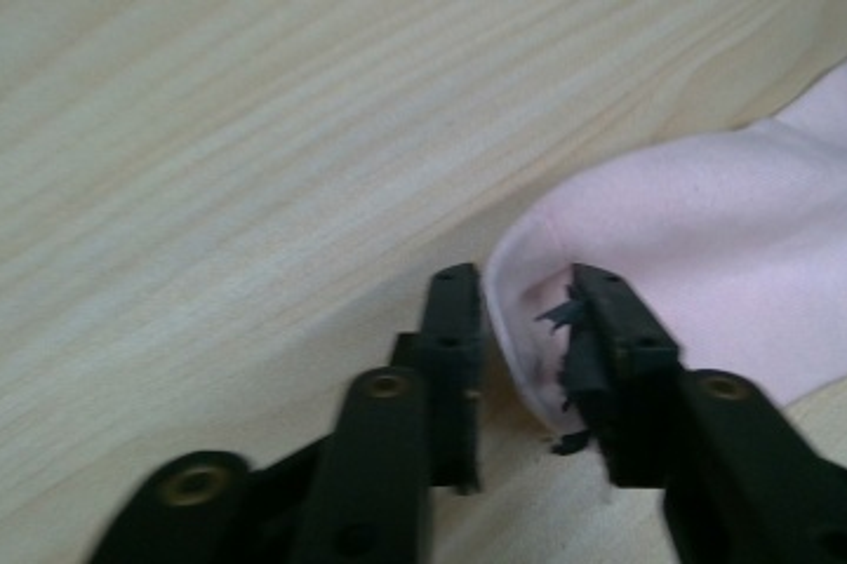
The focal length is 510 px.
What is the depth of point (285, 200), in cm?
12.0
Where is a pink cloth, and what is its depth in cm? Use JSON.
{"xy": [787, 229], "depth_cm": 11.5}
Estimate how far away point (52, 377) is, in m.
0.10
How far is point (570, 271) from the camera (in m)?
0.10
